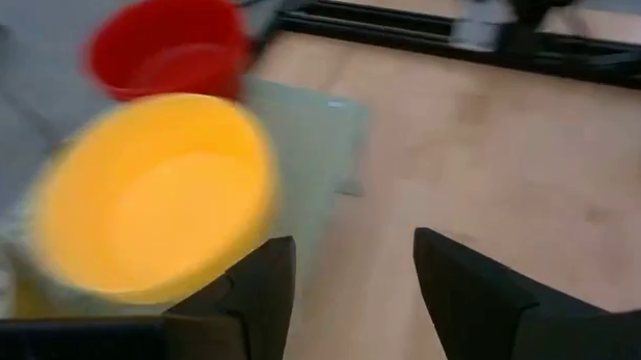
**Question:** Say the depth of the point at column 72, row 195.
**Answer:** 18.0 cm

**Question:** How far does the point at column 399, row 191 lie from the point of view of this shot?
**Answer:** 38.4 cm

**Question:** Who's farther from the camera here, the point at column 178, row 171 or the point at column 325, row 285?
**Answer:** The point at column 325, row 285

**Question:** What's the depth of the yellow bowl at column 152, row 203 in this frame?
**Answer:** 21.2 cm

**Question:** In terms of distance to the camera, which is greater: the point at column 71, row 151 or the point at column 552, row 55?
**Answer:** The point at column 552, row 55

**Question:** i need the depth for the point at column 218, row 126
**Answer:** 20.7 cm

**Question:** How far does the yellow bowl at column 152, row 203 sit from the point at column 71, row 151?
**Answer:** 5.2 cm

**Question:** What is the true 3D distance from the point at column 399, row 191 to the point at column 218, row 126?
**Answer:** 23.8 cm

